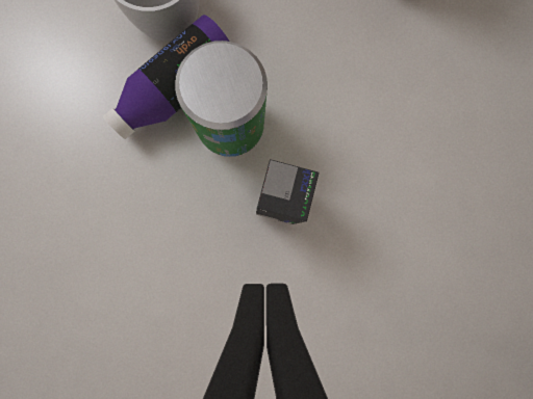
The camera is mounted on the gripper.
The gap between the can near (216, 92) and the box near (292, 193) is 3.4 cm.
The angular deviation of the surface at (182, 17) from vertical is 5°.
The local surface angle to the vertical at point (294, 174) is 90°.
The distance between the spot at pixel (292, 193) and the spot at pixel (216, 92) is 10.0 cm.
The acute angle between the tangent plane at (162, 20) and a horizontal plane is 87°.
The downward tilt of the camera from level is 84°.
